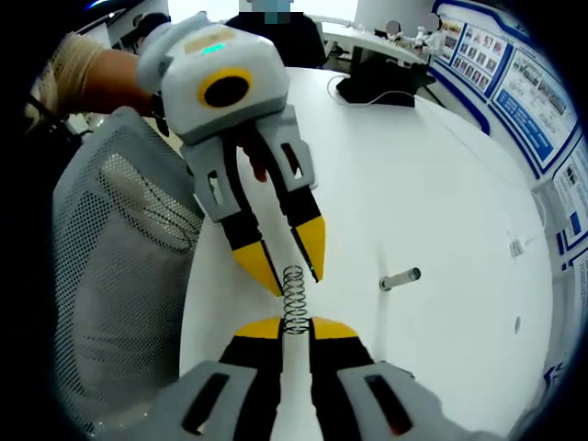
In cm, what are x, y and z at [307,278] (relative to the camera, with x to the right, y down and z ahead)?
(1.0, 5.3, 19.3)

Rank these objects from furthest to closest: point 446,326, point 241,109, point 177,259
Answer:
point 177,259, point 446,326, point 241,109

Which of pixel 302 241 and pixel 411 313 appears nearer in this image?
pixel 302 241

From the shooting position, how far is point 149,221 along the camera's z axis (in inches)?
8.73

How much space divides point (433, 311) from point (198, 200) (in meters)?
0.270

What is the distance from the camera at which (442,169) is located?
28.4 centimetres

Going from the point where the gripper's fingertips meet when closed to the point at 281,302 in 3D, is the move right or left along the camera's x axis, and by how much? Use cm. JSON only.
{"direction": "left", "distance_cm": 2.0}

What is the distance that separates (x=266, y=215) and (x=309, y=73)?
46.3 centimetres

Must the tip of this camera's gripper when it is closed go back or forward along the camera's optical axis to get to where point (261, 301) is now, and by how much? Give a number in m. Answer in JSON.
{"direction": "forward", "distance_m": 0.055}

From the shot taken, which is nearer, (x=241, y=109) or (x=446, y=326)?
(x=241, y=109)

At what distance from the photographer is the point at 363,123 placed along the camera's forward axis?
0.314m

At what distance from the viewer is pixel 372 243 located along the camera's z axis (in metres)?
0.213

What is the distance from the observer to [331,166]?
0.258m

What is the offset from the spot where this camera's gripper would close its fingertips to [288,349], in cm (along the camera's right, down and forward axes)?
(-1.2, 5.7, 3.6)

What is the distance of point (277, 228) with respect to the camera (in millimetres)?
215

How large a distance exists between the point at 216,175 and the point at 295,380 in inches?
7.72

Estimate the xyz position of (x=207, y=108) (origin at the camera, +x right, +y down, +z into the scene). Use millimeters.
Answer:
(-47, -62, 80)

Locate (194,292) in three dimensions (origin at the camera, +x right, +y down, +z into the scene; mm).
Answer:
(-110, 70, 178)

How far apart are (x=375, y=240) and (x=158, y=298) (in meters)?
0.281

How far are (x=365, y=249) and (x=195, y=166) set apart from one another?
0.187m

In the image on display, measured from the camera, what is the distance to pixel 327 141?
28.2 centimetres

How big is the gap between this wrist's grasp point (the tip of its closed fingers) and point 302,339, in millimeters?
63

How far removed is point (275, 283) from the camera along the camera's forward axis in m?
0.132

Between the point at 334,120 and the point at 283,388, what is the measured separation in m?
0.398

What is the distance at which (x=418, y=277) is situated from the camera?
0.454ft

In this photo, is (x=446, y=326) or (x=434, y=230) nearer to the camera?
(x=446, y=326)

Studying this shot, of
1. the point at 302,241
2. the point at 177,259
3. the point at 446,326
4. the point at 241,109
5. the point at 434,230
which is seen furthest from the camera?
the point at 177,259
